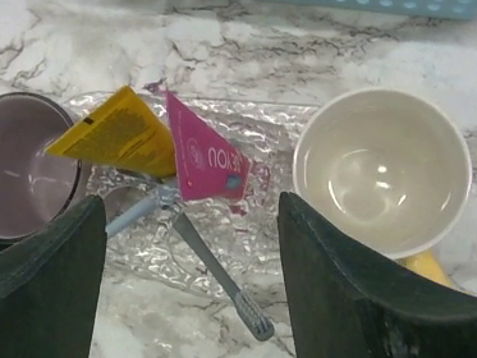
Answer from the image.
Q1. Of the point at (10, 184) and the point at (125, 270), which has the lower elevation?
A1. The point at (125, 270).

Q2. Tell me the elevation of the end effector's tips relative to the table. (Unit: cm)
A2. 20.3 cm.

